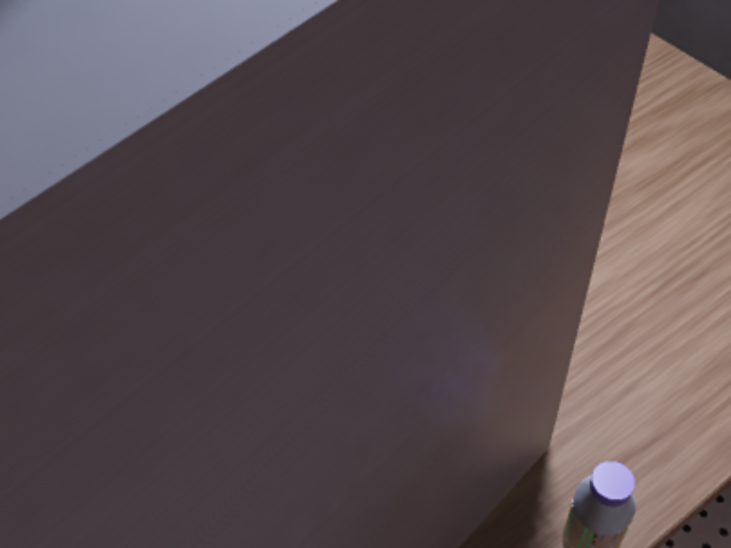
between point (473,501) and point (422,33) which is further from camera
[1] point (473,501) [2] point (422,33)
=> [1] point (473,501)
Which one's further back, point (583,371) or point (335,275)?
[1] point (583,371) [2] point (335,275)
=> [1] point (583,371)
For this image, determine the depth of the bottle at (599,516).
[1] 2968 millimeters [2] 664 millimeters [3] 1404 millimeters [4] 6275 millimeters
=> [2] 664 millimeters
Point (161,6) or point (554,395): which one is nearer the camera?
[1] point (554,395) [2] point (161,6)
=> [2] point (161,6)
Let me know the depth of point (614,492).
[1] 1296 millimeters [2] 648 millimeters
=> [2] 648 millimeters
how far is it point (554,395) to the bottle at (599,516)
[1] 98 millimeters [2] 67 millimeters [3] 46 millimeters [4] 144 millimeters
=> [1] 98 millimeters
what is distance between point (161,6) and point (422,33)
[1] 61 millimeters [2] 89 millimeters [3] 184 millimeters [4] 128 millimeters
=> [2] 89 millimeters
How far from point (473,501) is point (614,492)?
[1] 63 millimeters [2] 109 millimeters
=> [2] 109 millimeters
